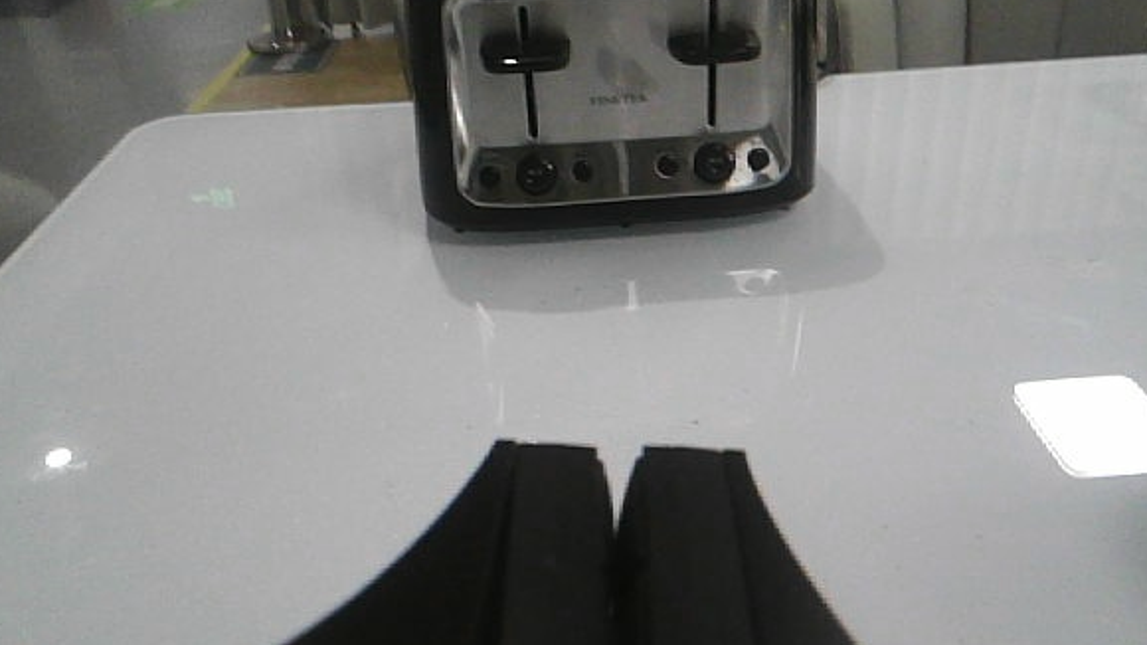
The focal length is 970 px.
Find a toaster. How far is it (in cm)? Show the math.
Pixel: (612, 56)
Edge pixels: (407, 74), (814, 51)
Size in the image = sqrt((814 - 407)**2 + (74 - 51)**2) = 408 px
True size ~ 25.5 cm
Depth = focal length * true size / size in the image = 970 * 25.5 / 408 = 60.6 cm
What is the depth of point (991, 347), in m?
0.52
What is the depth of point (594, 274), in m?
0.61
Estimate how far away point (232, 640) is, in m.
0.36
